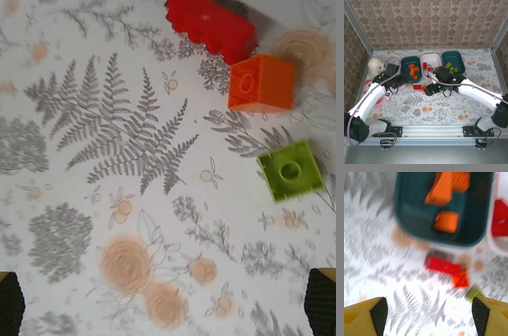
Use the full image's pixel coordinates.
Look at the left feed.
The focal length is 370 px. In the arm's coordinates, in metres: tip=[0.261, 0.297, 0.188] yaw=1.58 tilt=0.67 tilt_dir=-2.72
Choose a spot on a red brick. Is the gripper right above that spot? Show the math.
Red brick: pixel (210, 21)
Where the gripper would land: (238, 237)
Error right in the picture ≈ -0.007 m
Error up in the picture ≈ 0.141 m
Picture right, in the arm's axes = (cos(yaw), sin(yaw)) = (cos(1.58), sin(1.58)) = (-0.009, 1.000)
Picture up, in the arm's axes = (-sin(yaw), cos(yaw)) = (-1.000, -0.009)
Move = error right × picture right + error up × picture up = -0.007 × (-0.009, 1.000) + 0.141 × (-1.000, -0.009) = (-0.141, -0.008) m
Target = tip + move = (0.261, 0.297) + (-0.141, -0.008) = (0.120, 0.289) m
Length of the move = √((-0.141)² + (-0.008)²) = 0.141 m
Lined up (within 0.02 m)? 0.141 ≥ 0.02, so no
